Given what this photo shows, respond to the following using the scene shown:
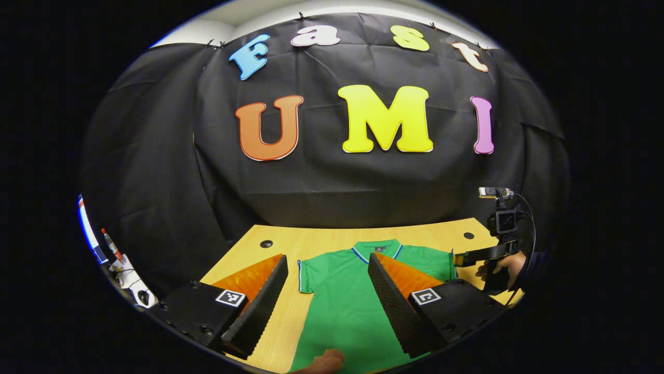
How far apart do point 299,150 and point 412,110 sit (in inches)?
17.72

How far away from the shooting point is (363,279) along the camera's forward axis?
389 millimetres

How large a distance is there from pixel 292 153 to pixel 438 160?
55.4cm

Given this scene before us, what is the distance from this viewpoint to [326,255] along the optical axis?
50.9 cm

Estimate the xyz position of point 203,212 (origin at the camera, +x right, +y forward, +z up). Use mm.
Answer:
(-610, 620, -121)

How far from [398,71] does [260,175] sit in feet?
2.401

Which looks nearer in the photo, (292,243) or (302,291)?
(302,291)

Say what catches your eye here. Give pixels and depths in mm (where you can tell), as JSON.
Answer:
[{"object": "green polo shirt", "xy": [343, 301], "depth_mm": 323}, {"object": "red-tipped pen", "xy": [112, 246]}, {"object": "wooden table", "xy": [321, 236], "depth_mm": 619}]

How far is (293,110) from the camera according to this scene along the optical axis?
54.5cm

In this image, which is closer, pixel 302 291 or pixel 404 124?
pixel 302 291

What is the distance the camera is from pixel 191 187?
55.5 centimetres

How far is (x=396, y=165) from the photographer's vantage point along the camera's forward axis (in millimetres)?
550

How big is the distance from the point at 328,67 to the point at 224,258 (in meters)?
0.908

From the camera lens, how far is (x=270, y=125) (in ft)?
1.857

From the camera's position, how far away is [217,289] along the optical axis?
0.204 feet

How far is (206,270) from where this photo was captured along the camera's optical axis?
0.598 m

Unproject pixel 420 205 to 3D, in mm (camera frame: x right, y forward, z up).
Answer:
(360, 595, -68)

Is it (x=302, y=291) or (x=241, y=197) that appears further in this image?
(x=241, y=197)
